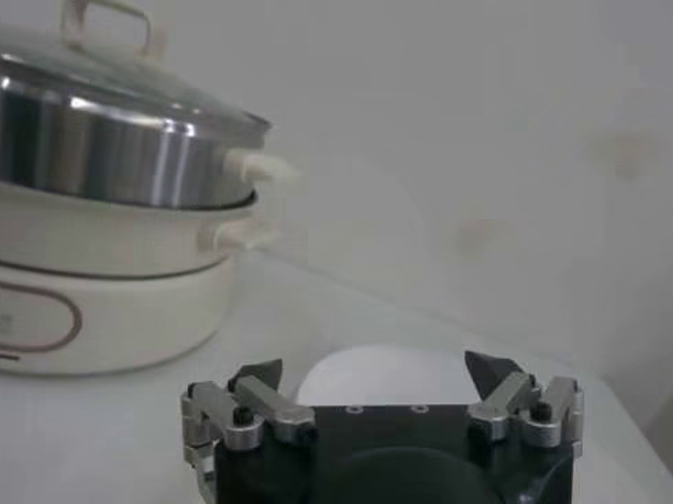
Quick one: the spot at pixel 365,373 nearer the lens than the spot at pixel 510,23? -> yes
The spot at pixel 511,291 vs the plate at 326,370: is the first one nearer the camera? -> no
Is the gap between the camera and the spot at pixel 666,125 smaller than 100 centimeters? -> yes
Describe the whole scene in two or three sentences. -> A multi-tier electric cooker or steamer with a lid stands on the left of a pale surface, next to a plain wall with a couple of faint brownish marks. A white, rounded object lies on the surface, partly hidden behind a black and grey gripper at the bottom of the view.
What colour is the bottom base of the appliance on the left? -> It is cream or off-white.
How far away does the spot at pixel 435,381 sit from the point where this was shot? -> 49.8 centimeters
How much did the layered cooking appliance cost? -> Can't tell from the photo.
